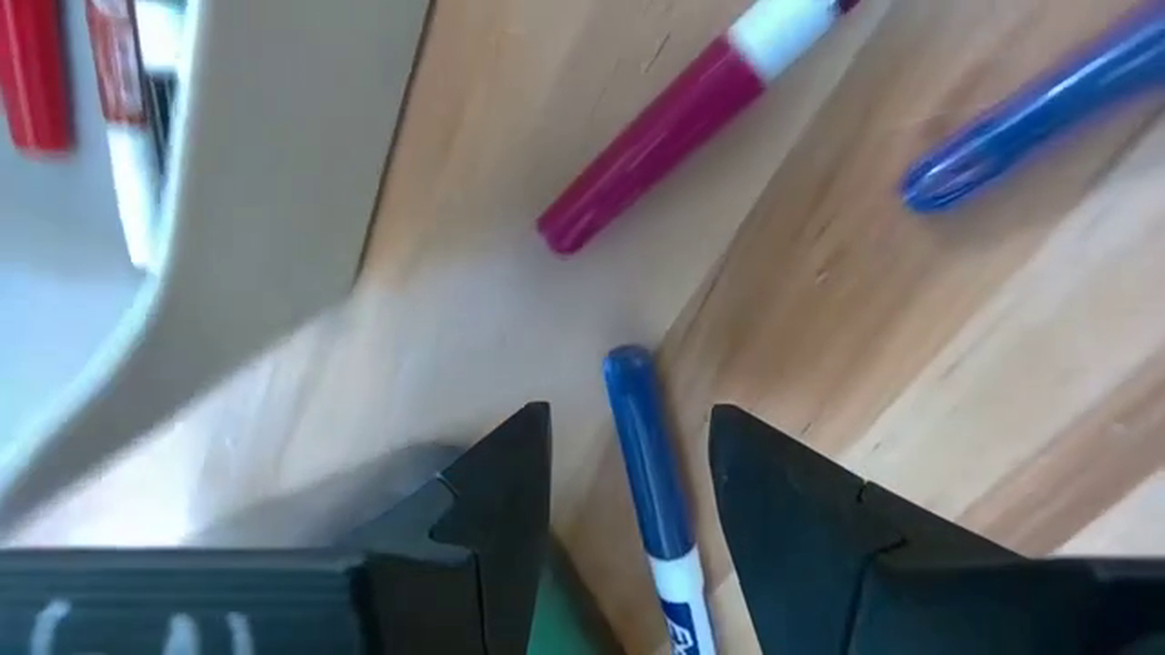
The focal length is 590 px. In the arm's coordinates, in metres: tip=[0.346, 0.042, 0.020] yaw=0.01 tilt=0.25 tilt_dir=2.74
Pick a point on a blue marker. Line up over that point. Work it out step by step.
Blue marker: at (641, 477)
Going straight down, the gripper lands at: (648, 416)
Error right in the picture ≈ -0.001 m
Error up in the picture ≈ -0.014 m
Picture right, in the arm's axes = (cos(yaw), sin(yaw)) = (cos(0.01), sin(0.01)) = (1.000, 0.010)
Picture up, in the arm's axes = (-sin(yaw), cos(yaw)) = (-0.010, 1.000)
Move = error right × picture right + error up × picture up = -0.001 × (1.000, 0.010) + (-0.014) × (-0.010, 1.000) = (-0.001, -0.014) m
Goal = tip + move = (0.346, 0.042) + (-0.001, -0.014) = (0.345, 0.028) m
Length of the move = √((-0.001)² + (-0.014)²) = 0.014 m
Lined up to begin with (within 0.02 m)? 0.014 < 0.02, so yes
